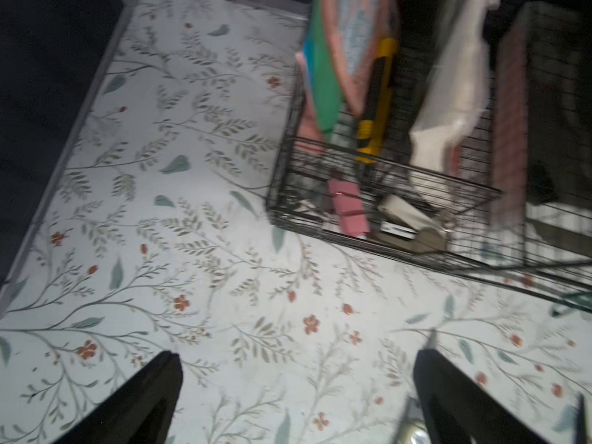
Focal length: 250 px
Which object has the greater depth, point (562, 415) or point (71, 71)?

point (71, 71)

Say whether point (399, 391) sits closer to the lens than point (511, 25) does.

yes

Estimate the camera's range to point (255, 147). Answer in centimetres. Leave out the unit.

27.6

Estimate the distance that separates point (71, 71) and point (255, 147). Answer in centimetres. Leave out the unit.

23.7

